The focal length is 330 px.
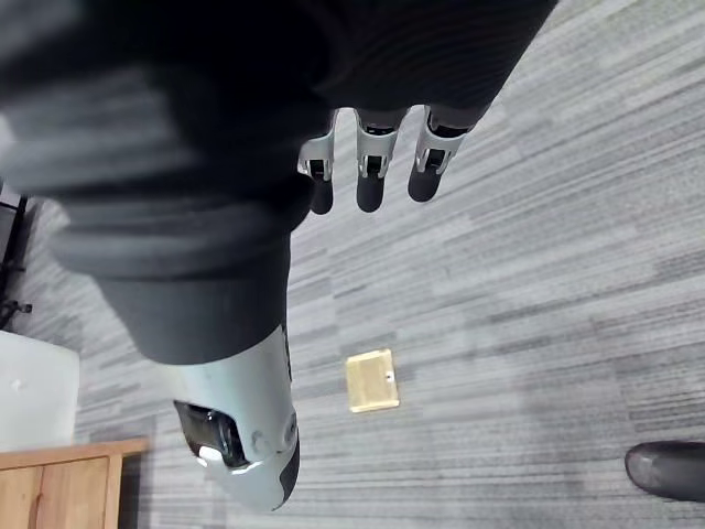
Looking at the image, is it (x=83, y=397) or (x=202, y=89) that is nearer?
(x=202, y=89)

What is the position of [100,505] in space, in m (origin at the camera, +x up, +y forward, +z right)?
(-0.625, 0.890, -0.660)

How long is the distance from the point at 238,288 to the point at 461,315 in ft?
2.100

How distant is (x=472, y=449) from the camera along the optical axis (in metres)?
0.580

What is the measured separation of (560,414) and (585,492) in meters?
0.109

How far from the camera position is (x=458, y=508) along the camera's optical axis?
0.568m

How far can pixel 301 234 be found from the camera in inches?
38.07

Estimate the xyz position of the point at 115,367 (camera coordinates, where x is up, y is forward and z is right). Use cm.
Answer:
(-38.5, 139.4, -95.9)

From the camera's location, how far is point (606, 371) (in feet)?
1.688

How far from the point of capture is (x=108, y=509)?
905mm

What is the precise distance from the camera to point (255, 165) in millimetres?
52

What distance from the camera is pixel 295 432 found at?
9.6 cm

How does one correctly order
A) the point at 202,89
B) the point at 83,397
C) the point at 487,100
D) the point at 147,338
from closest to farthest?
the point at 202,89, the point at 147,338, the point at 487,100, the point at 83,397

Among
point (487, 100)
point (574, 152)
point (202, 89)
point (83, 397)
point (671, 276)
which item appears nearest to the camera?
point (202, 89)

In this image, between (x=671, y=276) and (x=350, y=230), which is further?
(x=350, y=230)

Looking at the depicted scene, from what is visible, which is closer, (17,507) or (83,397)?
(17,507)

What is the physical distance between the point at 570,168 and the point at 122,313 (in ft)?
2.490

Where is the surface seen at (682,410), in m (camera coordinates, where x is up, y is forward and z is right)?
(-0.191, 0.459, 0.482)

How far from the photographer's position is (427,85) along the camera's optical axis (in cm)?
7.2

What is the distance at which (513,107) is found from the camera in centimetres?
71.7

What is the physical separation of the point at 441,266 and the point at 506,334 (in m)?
0.184

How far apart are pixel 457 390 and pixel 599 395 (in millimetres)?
214

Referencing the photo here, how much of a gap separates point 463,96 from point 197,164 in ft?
0.218
